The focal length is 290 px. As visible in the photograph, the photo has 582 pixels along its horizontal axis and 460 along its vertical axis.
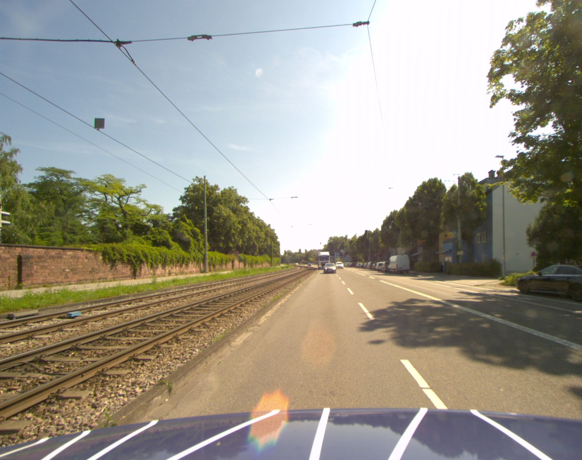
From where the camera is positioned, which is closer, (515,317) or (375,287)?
(515,317)

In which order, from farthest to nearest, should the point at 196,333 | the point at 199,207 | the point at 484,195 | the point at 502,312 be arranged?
the point at 199,207, the point at 484,195, the point at 502,312, the point at 196,333

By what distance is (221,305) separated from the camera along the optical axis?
11779mm

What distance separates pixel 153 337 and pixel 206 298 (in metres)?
7.00

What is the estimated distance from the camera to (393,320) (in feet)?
23.8

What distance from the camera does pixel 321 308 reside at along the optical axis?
9.81m

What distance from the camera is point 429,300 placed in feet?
34.5

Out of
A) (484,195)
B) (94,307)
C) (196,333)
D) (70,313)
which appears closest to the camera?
(196,333)

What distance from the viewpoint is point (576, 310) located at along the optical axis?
8.22 meters

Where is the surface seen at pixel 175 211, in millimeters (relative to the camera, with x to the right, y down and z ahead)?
(-29251, -4361, 80367)

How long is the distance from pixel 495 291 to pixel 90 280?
79.4ft

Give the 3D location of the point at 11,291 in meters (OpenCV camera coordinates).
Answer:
(-12.58, 2.92, 14.64)

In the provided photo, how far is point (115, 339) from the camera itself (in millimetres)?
6699

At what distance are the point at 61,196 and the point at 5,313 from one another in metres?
62.9

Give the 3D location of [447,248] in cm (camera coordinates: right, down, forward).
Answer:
(2022, 234, 3466)

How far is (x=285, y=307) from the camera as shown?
34.4ft

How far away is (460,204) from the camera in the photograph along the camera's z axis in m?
28.6

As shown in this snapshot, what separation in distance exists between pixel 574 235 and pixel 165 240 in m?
33.0

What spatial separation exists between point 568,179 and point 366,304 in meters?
12.0

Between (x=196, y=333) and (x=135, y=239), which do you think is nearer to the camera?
(x=196, y=333)

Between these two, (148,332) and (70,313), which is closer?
(148,332)

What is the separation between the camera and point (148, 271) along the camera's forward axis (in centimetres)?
2456

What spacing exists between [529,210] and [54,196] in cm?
7586
